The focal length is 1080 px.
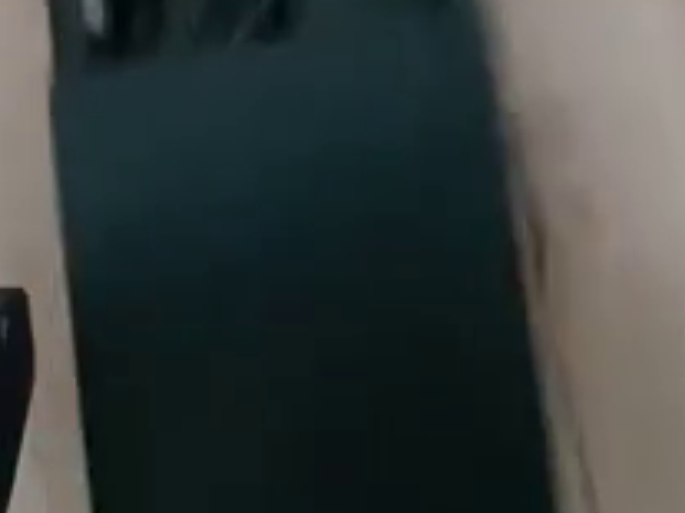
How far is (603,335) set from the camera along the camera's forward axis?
0.17m

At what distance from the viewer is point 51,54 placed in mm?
168

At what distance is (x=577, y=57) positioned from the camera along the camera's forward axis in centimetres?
16.4

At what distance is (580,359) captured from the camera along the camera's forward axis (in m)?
0.17

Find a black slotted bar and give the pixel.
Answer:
(296, 395)

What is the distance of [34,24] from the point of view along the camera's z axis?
0.17 meters
